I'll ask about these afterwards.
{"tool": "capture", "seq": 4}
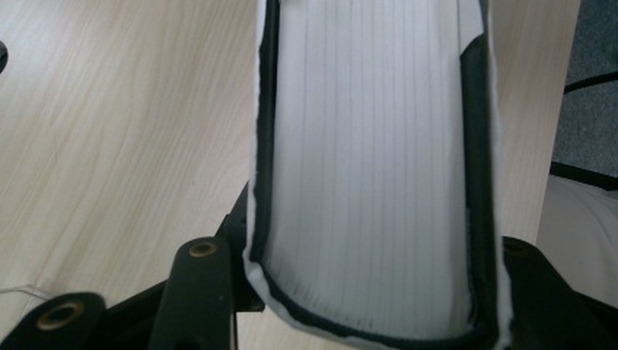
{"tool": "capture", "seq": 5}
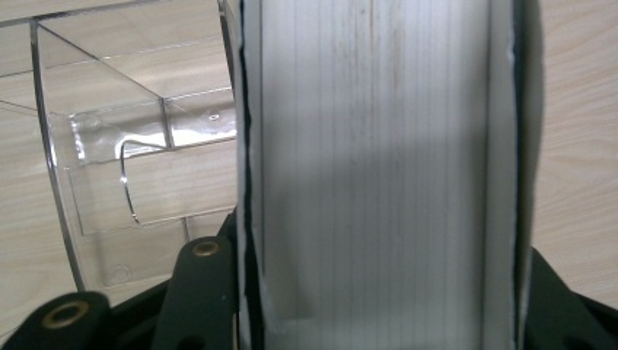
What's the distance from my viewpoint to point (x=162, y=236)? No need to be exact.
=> Roughly 0.25 m
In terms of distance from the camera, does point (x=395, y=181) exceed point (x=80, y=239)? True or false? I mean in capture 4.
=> False
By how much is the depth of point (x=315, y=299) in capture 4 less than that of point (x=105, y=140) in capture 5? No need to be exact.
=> 0.18 m
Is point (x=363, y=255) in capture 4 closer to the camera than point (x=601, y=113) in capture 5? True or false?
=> True
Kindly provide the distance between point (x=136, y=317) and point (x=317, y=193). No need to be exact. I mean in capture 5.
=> Roughly 0.04 m
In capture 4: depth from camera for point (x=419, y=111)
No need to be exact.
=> Roughly 0.06 m
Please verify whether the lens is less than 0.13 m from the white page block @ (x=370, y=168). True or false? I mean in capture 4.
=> True
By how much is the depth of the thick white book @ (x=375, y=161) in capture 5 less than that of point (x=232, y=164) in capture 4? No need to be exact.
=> 0.21 m
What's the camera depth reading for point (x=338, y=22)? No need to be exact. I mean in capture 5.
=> Roughly 0.06 m
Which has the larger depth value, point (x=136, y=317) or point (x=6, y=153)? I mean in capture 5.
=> Point (x=6, y=153)
